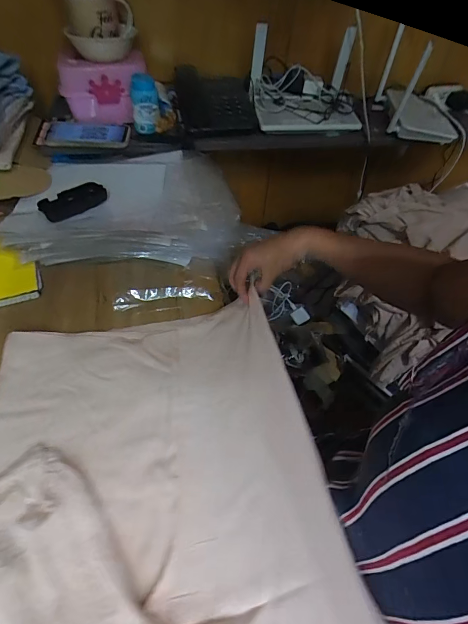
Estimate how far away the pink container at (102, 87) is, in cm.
70.4
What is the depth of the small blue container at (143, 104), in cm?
69.2
